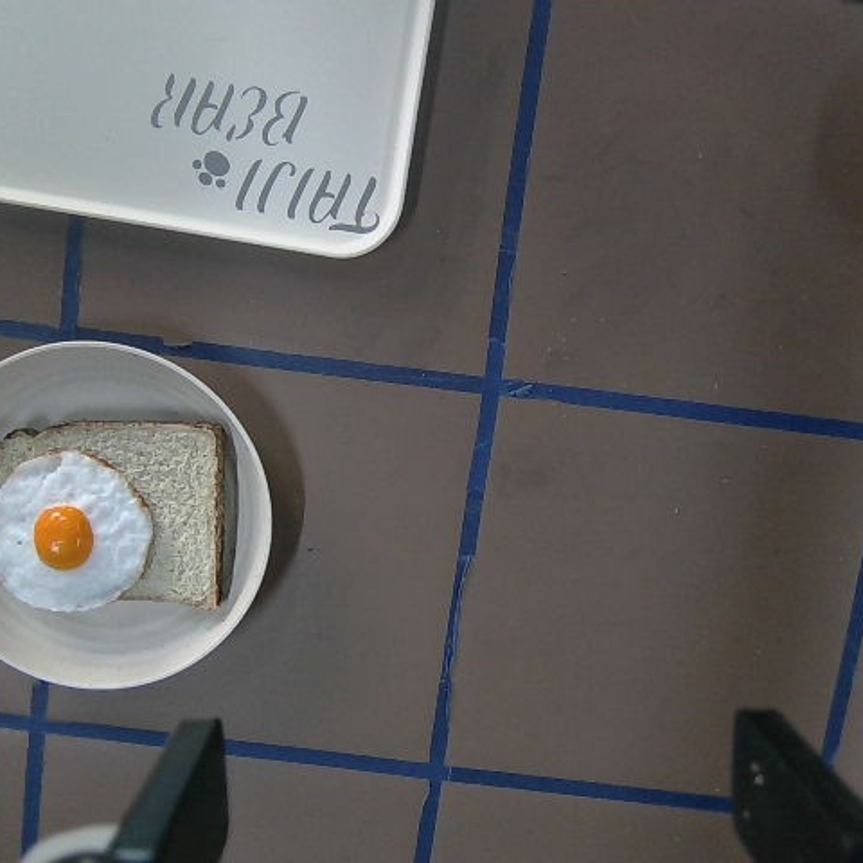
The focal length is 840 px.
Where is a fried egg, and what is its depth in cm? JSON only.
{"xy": [71, 525], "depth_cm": 45.6}
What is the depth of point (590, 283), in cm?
47.0
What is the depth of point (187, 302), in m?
0.473
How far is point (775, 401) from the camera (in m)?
0.478
